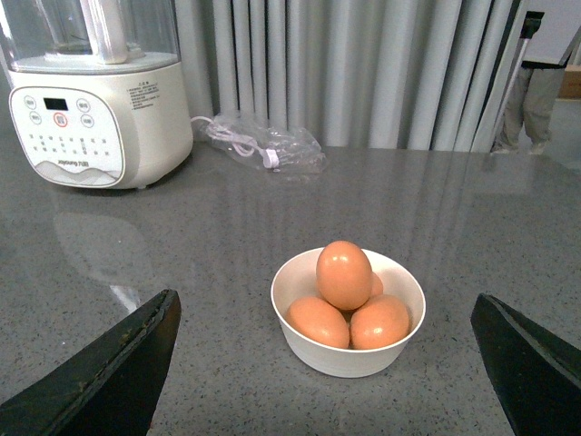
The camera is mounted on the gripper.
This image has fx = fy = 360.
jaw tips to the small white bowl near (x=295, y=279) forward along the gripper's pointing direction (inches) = 6.7
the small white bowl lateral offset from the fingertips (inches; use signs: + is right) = -0.2
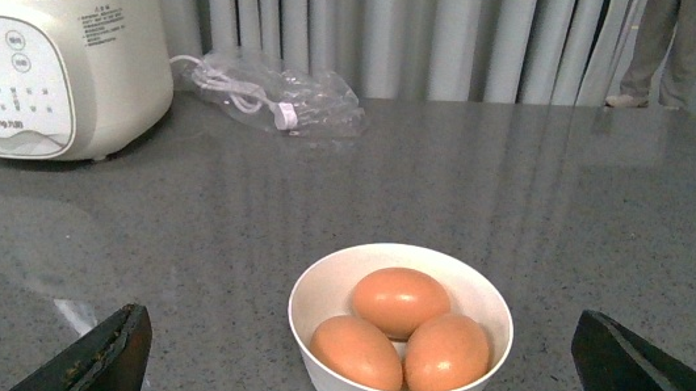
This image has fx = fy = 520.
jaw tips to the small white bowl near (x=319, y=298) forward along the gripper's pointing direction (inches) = 6.5
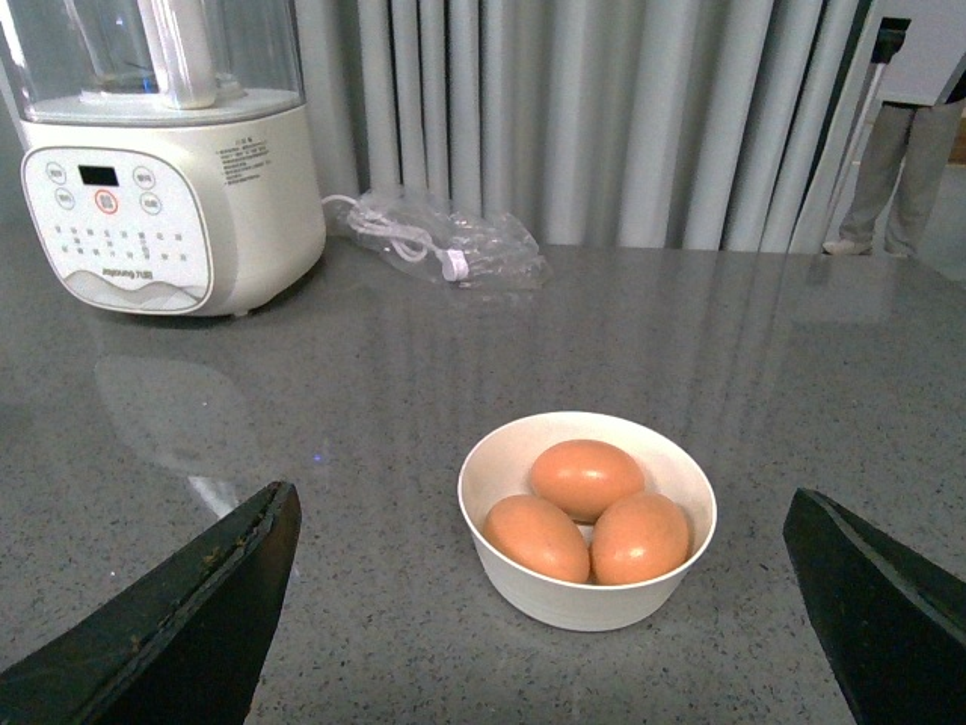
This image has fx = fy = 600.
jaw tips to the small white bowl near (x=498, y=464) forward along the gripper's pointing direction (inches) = 6.7
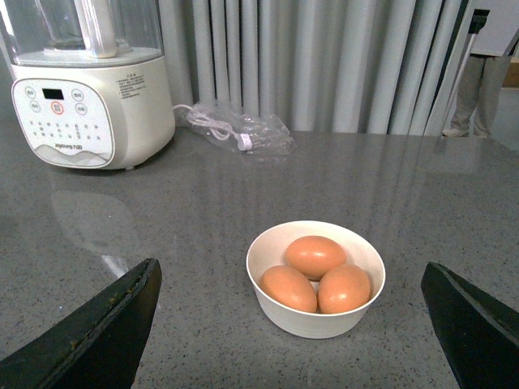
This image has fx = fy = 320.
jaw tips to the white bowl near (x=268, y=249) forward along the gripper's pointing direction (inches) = 6.6
